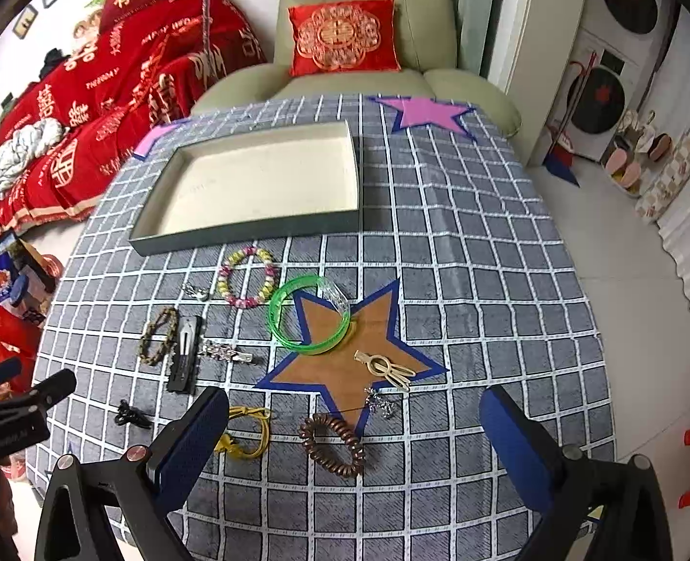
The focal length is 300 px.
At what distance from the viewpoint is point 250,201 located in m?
0.360

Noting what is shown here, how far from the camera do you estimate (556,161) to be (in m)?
1.223

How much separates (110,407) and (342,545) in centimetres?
27.1

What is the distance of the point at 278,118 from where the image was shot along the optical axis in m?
0.488

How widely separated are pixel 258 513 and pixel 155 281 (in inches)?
10.86

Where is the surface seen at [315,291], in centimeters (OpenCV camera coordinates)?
(-2.9, 1.0, 29.1)

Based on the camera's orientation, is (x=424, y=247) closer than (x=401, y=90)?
Yes

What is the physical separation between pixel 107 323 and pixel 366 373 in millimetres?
316

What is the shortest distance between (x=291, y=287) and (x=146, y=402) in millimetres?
194

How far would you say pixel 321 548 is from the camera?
16.6cm

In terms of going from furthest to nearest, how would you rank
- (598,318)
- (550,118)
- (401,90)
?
(550,118), (598,318), (401,90)

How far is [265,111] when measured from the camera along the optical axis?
0.512 meters

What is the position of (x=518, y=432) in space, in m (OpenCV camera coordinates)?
(0.054, 0.046, 0.071)

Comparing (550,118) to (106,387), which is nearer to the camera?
(106,387)

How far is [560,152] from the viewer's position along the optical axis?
1175 mm

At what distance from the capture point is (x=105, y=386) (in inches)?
9.31

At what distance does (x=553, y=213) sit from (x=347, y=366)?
1394 mm

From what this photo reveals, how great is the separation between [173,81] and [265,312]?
1005 millimetres

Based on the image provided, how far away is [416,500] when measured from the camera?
7.30 inches

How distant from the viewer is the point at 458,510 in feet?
0.579

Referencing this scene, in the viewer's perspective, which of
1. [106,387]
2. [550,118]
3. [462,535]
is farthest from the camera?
[550,118]

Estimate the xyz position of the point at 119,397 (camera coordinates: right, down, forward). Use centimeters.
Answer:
(-24.3, 11.8, 23.1)

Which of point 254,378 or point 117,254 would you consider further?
point 117,254
